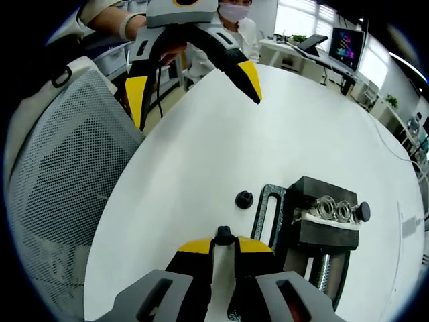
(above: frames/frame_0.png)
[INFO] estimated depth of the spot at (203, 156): 177mm
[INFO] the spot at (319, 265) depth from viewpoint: 78mm
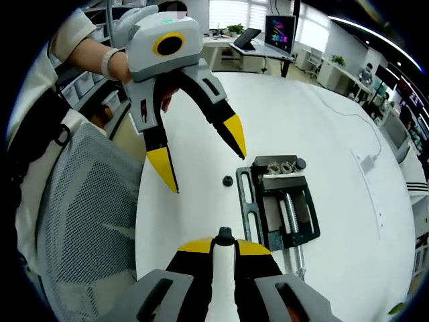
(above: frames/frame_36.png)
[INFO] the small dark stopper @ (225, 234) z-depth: 119mm
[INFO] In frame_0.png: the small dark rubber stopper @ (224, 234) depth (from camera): 119mm
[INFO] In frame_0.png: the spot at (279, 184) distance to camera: 158mm
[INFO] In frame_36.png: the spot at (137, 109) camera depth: 112mm
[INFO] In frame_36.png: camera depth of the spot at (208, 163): 267mm
